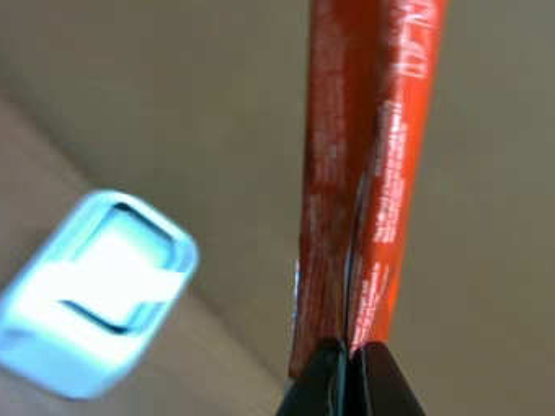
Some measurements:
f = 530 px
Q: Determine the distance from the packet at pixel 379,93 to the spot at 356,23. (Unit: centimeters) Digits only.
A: 1.4
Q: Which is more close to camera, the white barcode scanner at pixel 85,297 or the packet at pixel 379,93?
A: packet
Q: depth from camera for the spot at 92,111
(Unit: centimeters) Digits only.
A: 52.2
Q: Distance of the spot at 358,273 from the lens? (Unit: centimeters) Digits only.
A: 9.0
